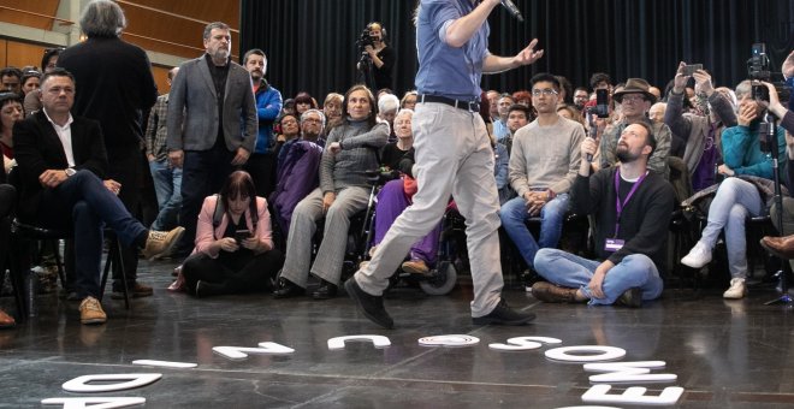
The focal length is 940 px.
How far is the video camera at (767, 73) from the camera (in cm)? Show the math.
Opposite edges: (753, 44), (786, 104)
Actual size ≈ 32.6 cm
Apparent size = sqrt((786 - 753)^2 + (104 - 44)^2) = 68 px
Depth = focal length * actual size / apparent size = 940 * 32.6 / 68 = 450.6 cm
